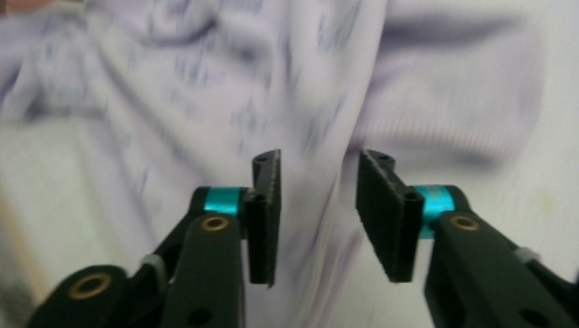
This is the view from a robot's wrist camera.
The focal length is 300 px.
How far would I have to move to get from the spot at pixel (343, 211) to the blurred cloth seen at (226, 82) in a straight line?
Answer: The direct distance between the spot at pixel (343, 211) and the blurred cloth seen at (226, 82) works out to 0.103 metres.
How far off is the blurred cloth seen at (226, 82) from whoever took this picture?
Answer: From where the picture was taken, the blurred cloth seen at (226, 82) is about 0.179 metres away.
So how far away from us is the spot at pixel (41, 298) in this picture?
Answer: From where the picture was taken, the spot at pixel (41, 298) is about 0.151 metres away.
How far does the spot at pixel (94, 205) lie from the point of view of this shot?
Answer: From the viewpoint of this photo, the spot at pixel (94, 205) is 0.180 metres away.
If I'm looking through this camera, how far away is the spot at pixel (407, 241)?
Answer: In this image, the depth of the spot at pixel (407, 241) is roughly 0.073 metres.
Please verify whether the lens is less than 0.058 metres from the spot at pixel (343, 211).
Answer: No
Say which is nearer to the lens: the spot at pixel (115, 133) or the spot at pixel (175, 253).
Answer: Looking at the spot at pixel (115, 133) and the spot at pixel (175, 253), the camera sits closer to the spot at pixel (175, 253).
